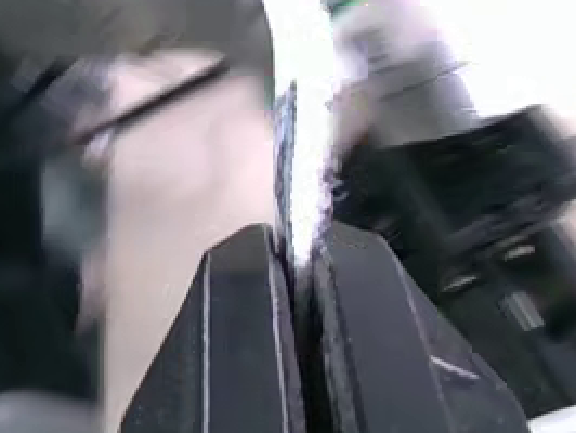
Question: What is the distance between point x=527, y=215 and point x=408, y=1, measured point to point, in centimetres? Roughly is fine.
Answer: 5 cm.

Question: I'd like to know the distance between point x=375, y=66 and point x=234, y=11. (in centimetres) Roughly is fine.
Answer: 6 cm.

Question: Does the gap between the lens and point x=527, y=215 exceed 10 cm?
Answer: Yes.

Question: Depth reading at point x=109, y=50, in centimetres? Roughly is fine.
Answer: 25 cm.

